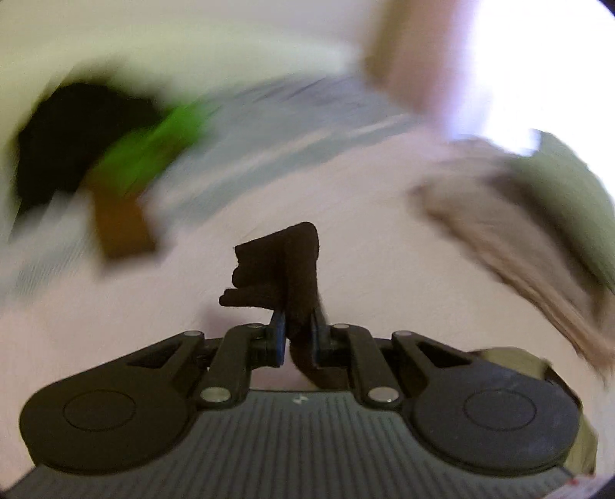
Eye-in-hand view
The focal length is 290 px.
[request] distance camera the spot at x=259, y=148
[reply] Approximately 57.9cm.
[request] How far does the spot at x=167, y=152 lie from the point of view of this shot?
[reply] Approximately 46.5cm.
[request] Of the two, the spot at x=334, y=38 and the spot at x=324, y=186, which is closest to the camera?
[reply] The spot at x=324, y=186.
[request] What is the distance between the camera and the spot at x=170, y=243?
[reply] Approximately 34.9cm.
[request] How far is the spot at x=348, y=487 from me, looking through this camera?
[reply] Approximately 3.7cm.
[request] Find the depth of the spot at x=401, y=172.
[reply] Approximately 68.9cm.
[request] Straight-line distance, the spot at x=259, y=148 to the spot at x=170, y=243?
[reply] Approximately 32.4cm.
